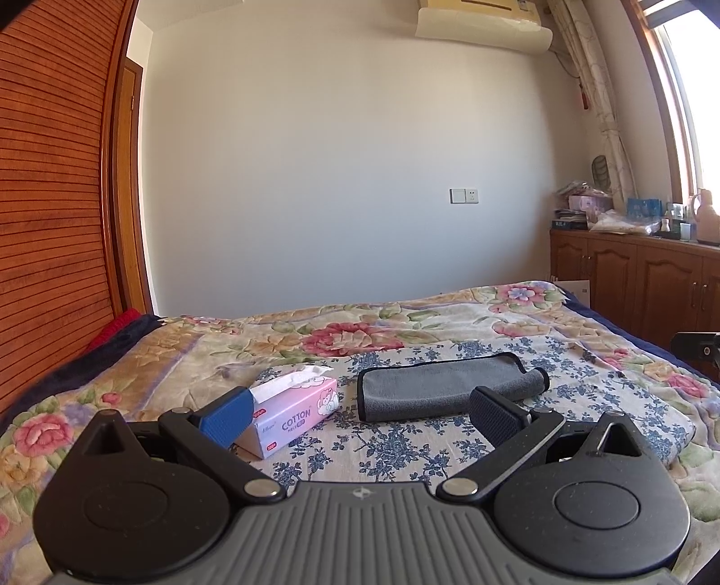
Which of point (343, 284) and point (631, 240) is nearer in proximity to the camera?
point (631, 240)

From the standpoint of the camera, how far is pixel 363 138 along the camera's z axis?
5.416ft

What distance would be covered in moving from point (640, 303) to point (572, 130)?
1288mm

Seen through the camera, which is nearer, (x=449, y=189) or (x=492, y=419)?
(x=492, y=419)

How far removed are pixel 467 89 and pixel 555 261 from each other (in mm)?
1173

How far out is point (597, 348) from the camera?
2.080ft

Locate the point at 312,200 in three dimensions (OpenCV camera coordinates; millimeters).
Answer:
(-273, -599, 1721)

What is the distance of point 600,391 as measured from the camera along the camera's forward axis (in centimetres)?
42.8

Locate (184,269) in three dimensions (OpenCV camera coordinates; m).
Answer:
(-1.054, -0.246, 1.765)

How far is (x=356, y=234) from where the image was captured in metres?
1.782

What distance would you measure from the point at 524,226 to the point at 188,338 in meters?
1.844

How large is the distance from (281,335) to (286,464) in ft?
1.993

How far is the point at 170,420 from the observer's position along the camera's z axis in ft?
0.275

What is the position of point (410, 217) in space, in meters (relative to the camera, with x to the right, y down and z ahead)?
(0.255, -0.513, 1.775)

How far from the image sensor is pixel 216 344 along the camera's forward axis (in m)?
0.844

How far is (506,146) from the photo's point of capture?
168.8 centimetres

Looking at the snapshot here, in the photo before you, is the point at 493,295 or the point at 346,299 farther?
the point at 346,299

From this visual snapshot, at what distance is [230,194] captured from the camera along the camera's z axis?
167.6 cm

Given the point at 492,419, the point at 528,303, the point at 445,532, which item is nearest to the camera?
the point at 445,532

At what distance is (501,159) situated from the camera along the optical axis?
67.28 inches

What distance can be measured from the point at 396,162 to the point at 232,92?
3.441 ft

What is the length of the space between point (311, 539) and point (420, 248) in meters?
1.844

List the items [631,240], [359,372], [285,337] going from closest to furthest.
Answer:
[359,372] < [285,337] < [631,240]
